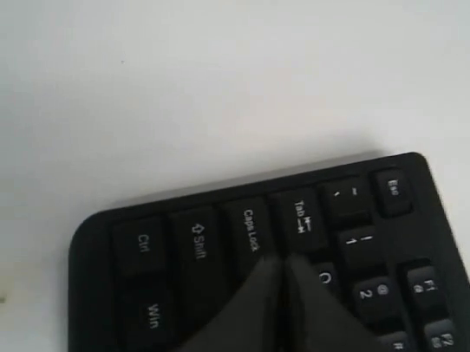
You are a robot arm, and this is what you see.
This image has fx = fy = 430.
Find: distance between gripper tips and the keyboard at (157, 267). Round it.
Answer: Distance is 0.05 metres.
